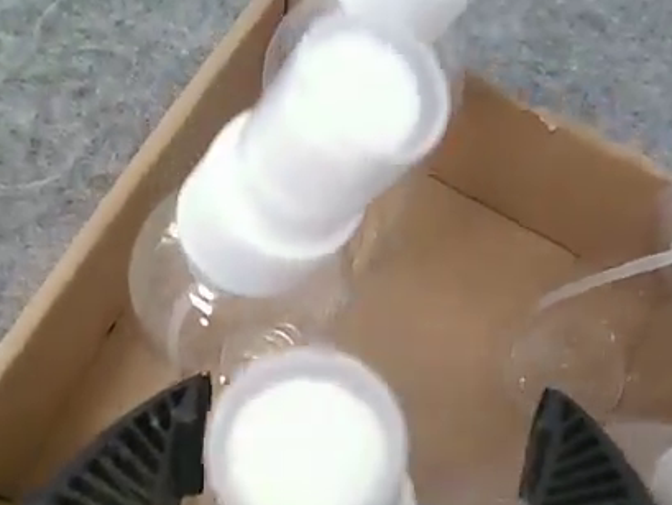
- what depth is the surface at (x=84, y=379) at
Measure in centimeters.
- 24.8 centimeters.
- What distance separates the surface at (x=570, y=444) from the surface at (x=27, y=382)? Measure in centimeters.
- 15.3 centimeters.
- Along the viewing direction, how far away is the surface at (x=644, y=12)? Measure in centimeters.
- 39.7 centimeters.
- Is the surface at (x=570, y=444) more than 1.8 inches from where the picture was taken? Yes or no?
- Yes.
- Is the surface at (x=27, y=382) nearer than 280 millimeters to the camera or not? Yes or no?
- Yes.
